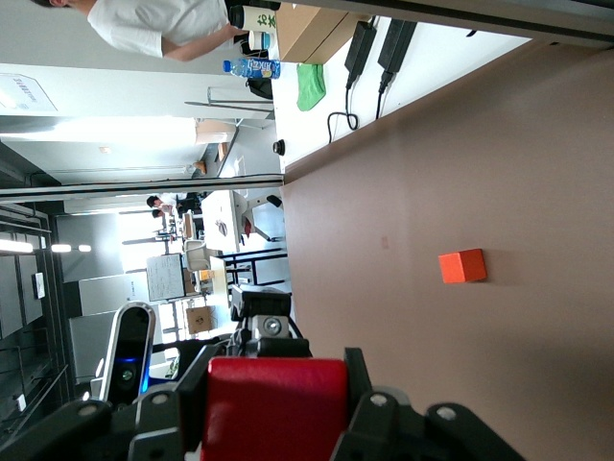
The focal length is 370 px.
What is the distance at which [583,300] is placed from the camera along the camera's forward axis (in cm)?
46.3

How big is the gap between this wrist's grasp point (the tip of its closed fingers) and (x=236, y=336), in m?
0.07

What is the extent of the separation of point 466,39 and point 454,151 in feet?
0.57

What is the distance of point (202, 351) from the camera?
15.2 centimetres

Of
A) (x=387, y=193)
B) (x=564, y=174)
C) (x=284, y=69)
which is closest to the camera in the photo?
(x=564, y=174)

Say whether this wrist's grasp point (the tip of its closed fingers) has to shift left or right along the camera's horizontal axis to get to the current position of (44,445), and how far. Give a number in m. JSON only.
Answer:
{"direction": "left", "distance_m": 0.057}

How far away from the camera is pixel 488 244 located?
23.13 inches

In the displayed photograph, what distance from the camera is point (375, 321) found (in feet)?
3.04

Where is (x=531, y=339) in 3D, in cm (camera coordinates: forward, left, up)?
(53.4, -32.3, -15.6)

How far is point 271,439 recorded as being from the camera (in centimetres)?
12.5

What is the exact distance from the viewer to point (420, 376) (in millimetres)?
782

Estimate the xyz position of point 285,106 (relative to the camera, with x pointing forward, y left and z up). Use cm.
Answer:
(135.4, 8.8, 46.0)

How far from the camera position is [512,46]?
20.35 inches

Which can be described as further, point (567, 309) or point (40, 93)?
point (40, 93)

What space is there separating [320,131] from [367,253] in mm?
411

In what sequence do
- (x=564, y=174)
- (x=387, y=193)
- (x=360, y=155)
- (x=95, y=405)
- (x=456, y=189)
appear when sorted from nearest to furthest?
(x=95, y=405)
(x=564, y=174)
(x=456, y=189)
(x=387, y=193)
(x=360, y=155)

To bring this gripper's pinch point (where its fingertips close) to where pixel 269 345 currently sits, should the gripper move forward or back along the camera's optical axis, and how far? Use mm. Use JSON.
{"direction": "forward", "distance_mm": 20}

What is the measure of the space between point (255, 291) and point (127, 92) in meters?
2.88

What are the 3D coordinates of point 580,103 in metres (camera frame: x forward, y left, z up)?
(0.441, -0.326, 0.155)

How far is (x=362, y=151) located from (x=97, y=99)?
2510mm

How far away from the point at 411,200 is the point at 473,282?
20.9cm

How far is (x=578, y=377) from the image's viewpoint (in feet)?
1.57

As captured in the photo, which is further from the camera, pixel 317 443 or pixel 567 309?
pixel 567 309

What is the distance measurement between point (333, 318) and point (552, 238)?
29.76 inches

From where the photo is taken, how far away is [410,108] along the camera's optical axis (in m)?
0.73

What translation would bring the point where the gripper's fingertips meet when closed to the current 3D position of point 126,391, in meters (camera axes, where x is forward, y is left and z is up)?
(0.095, 0.118, -0.052)

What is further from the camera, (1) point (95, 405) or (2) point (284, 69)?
(2) point (284, 69)
